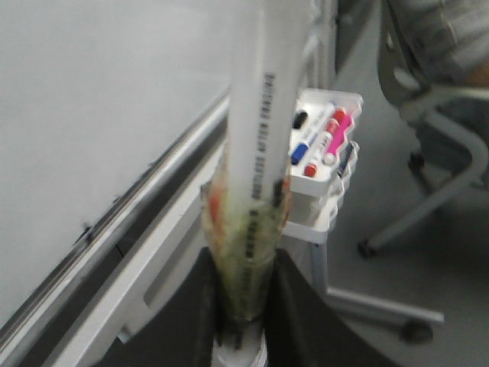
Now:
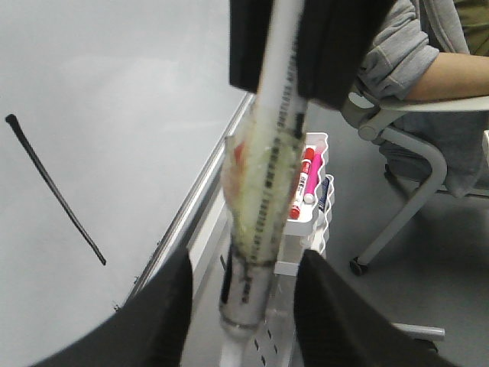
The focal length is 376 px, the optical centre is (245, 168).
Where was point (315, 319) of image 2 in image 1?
on the gripper
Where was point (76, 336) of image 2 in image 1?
[36, 248]
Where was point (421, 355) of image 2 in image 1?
on the gripper
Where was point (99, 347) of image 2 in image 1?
on the gripper
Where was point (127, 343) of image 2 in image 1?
on the gripper
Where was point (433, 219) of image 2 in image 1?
[453, 216]
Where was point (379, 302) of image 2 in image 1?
[381, 289]
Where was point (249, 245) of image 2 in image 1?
moved
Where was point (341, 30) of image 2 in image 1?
moved
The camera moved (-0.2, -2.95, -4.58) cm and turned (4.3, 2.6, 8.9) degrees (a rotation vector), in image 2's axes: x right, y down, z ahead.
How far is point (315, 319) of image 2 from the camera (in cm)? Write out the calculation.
In image 1: it moves with the camera, so can't triangulate
Estimated depth: about 9.0 cm
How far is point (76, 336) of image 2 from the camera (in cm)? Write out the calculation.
In image 1: (36, 248)
Lens distortion: small
Corrected for the turn = (36, 248) rotated by (-4.3, -2.6, -8.9) degrees = (26, 315)
Disparity in x = 26 - 76 = -50 px
Pixels from centre = 26 - 245 = -219 px
Depth = (focal length * move right - pixels from centre * move ahead) / disparity = (376 * (-0.2) - (-219) * (-4.58)) / (-50) = (-75.2 - 1003.02) / (-50) = -1078.22 / (-50) = 21.6 cm
